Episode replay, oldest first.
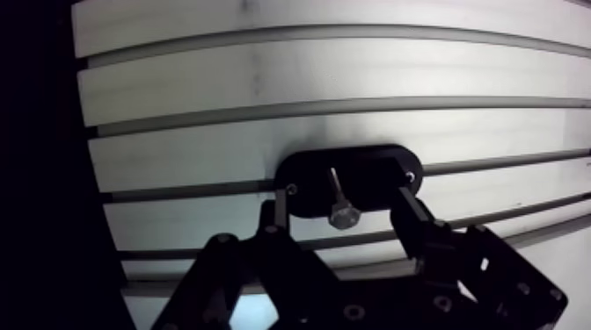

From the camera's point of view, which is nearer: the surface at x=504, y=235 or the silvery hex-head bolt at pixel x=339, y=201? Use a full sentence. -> Out of the surface at x=504, y=235 and the silvery hex-head bolt at pixel x=339, y=201, closest to the camera is the silvery hex-head bolt at pixel x=339, y=201.
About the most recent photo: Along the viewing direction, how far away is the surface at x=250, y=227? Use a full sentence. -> Measured from the camera, the surface at x=250, y=227 is 23.8 centimeters away.
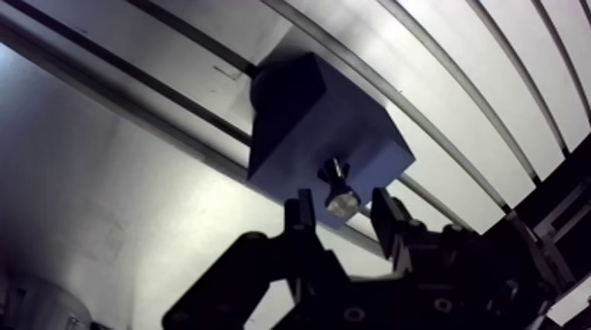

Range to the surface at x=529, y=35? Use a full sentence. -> The distance between the lens and the surface at x=529, y=35 is 20.9 centimeters.
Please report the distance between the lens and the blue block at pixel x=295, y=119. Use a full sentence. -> The camera sees the blue block at pixel x=295, y=119 at a depth of 18.4 centimeters.
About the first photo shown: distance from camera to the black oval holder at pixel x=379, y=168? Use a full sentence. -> The distance between the lens and the black oval holder at pixel x=379, y=168 is 21.8 centimeters.
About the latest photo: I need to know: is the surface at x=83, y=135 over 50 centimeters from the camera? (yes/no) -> no
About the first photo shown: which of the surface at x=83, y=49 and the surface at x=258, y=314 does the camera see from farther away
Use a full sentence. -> For the surface at x=83, y=49 versus the surface at x=258, y=314, the deeper object is the surface at x=258, y=314.
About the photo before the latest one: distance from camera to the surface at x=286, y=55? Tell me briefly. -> The depth of the surface at x=286, y=55 is 20.5 centimeters.
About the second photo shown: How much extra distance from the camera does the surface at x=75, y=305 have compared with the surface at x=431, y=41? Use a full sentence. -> Measured from the camera, the surface at x=75, y=305 sits behind the surface at x=431, y=41 by 16.4 centimeters.
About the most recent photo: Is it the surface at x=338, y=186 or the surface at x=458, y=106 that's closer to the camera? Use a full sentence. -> Of the two, the surface at x=338, y=186 and the surface at x=458, y=106, the one nearest the camera is the surface at x=338, y=186.
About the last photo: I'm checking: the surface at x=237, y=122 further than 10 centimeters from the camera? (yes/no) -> yes
